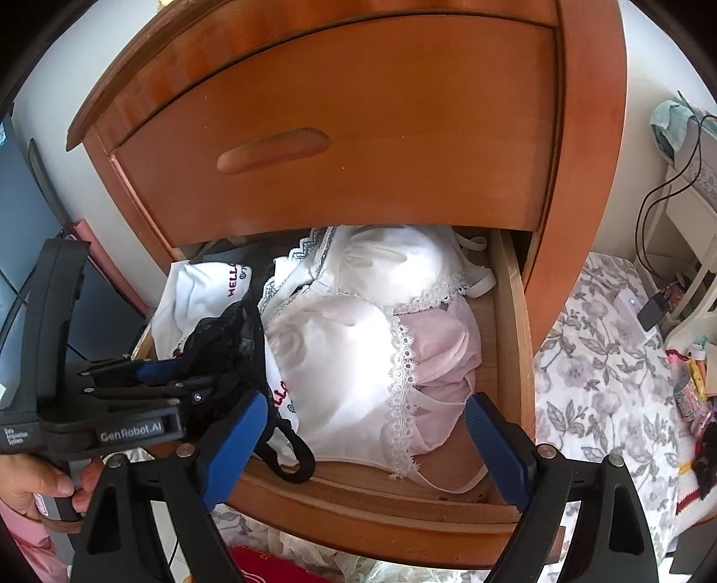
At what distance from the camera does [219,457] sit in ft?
0.232

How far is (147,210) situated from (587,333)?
0.676m

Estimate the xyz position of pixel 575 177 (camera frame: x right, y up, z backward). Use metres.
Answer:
(0.130, 0.085, -0.115)

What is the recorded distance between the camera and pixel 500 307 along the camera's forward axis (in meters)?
0.224

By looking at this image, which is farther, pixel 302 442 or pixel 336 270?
pixel 336 270

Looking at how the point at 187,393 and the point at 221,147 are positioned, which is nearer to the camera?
the point at 187,393

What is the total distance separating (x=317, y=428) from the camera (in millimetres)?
188

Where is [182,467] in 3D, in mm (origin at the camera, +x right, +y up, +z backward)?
(-55, -46, -61)

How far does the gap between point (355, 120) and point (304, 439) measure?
22.0 centimetres

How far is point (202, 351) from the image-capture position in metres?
0.183

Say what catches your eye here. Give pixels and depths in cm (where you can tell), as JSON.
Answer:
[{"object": "open drawer", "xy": [511, 322], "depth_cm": 18.3}, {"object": "floral bedspread", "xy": [596, 381]}, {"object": "pale pink garment", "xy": [448, 354], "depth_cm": 18.8}]

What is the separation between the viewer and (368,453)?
0.612 feet

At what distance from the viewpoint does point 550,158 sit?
11.9 centimetres

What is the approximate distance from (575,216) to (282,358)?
23.9 cm

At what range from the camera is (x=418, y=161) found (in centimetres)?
15.0

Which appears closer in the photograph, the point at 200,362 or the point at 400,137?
the point at 400,137

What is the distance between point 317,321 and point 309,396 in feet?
0.178

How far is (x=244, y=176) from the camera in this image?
0.181 meters
